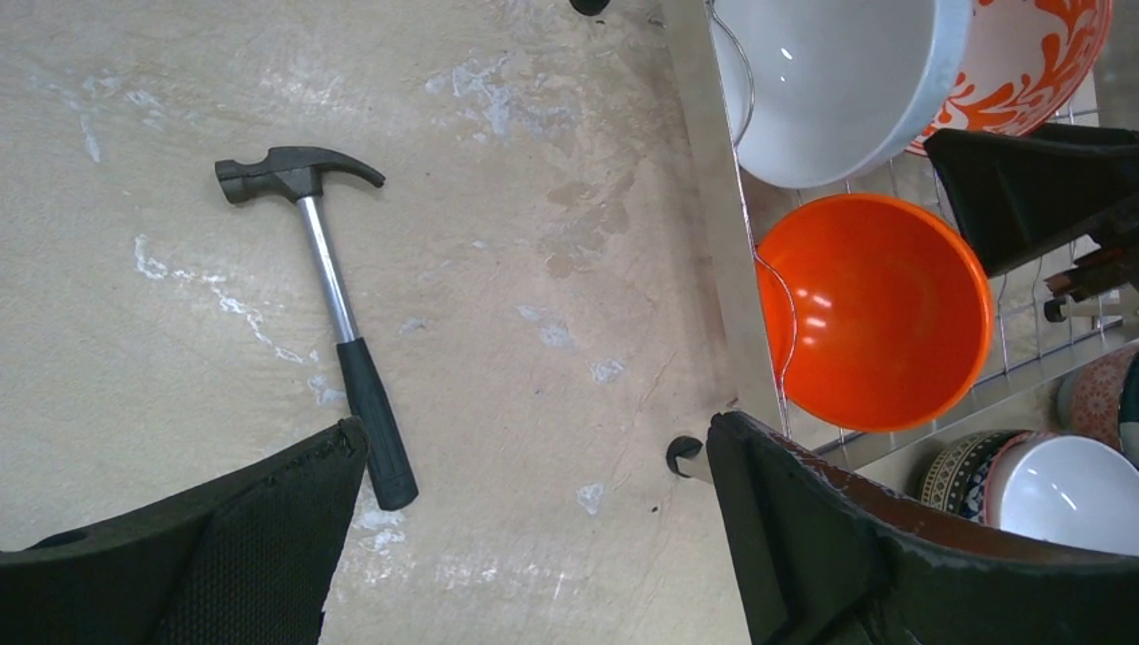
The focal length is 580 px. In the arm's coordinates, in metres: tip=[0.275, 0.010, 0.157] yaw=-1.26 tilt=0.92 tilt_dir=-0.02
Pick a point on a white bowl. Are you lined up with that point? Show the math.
White bowl: at (856, 61)
Going straight down, the gripper lands at: (442, 385)
Offset right in the image ~ 0.150 m
Offset up in the image ~ 0.141 m
Image right, in the arm's axes = (cos(yaw), sin(yaw)) = (cos(-1.26), sin(-1.26)) = (0.306, -0.952)
Image up, in the arm's axes = (-sin(yaw), cos(yaw)) = (0.952, 0.306)
Move = offset right * image right + offset up * image up = 0.150 * (0.306, -0.952) + 0.141 * (0.952, 0.306) = (0.180, -0.100) m
New position = tip + move = (0.275, 0.010) + (0.180, -0.100) = (0.455, -0.090) m
Distance to move = sqrt(0.180**2 + (-0.100)**2) = 0.206 m
Lined up (within 0.02 m)? 0.206 >= 0.02, so no
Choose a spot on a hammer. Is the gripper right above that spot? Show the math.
Hammer: at (282, 175)
Going straight down, the gripper lands at: (442, 385)
Offset right in the image ~ -0.070 m
Offset up in the image ~ 0.090 m
Image right, in the arm's axes = (cos(yaw), sin(yaw)) = (cos(-1.26), sin(-1.26)) = (0.306, -0.952)
Image up, in the arm's axes = (-sin(yaw), cos(yaw)) = (0.952, 0.306)
Move = offset right * image right + offset up * image up = -0.070 * (0.306, -0.952) + 0.090 * (0.952, 0.306) = (0.064, 0.094) m
New position = tip + move = (0.275, 0.010) + (0.064, 0.094) = (0.339, 0.104) m
Distance to move = sqrt(0.064**2 + 0.094**2) = 0.114 m
Lined up (within 0.02 m)? 0.114 >= 0.02, so no
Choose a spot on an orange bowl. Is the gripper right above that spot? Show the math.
Orange bowl: at (880, 269)
Going straight down, the gripper lands at: (442, 385)
Offset right in the image ~ 0.190 m
Offset up in the image ~ 0.056 m
Image right, in the arm's axes = (cos(yaw), sin(yaw)) = (cos(-1.26), sin(-1.26)) = (0.306, -0.952)
Image up, in the arm's axes = (-sin(yaw), cos(yaw)) = (0.952, 0.306)
Move = offset right * image right + offset up * image up = 0.190 * (0.306, -0.952) + 0.056 * (0.952, 0.306) = (0.111, -0.164) m
New position = tip + move = (0.275, 0.010) + (0.111, -0.164) = (0.386, -0.154) m
Distance to move = sqrt(0.111**2 + (-0.164)**2) = 0.198 m
Lined up (within 0.02 m)? 0.198 >= 0.02, so no
